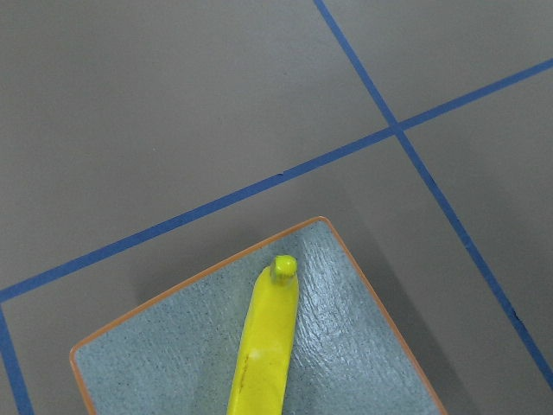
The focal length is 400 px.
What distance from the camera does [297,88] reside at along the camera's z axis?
42.4 centimetres

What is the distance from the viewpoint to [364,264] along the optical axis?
0.376 m

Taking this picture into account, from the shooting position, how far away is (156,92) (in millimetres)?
405

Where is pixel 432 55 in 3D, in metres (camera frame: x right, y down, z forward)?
(0.178, -0.175, 0.456)

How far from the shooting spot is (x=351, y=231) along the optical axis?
1.261 ft

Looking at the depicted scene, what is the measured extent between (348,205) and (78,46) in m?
0.319

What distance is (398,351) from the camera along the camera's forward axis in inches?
11.79

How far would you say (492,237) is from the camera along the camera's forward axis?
399 millimetres

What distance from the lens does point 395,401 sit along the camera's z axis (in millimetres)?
289

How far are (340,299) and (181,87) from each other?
26.3cm

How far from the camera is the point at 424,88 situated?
441 mm

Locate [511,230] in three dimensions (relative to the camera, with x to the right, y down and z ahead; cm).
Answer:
(23.6, 2.1, 40.3)

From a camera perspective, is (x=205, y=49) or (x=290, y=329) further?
(x=205, y=49)

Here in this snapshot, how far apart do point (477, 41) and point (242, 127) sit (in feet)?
0.988

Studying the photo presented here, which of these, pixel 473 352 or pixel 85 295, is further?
pixel 473 352

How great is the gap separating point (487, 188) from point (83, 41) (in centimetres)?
44.4

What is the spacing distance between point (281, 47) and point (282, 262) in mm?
293

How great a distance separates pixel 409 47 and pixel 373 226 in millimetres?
219

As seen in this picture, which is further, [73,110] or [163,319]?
[73,110]

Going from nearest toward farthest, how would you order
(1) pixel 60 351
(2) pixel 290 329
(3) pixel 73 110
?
(2) pixel 290 329
(1) pixel 60 351
(3) pixel 73 110

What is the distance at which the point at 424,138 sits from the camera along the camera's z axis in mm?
423

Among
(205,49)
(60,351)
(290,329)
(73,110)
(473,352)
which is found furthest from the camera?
(205,49)

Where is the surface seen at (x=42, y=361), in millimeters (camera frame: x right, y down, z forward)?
(-189, 124, 323)
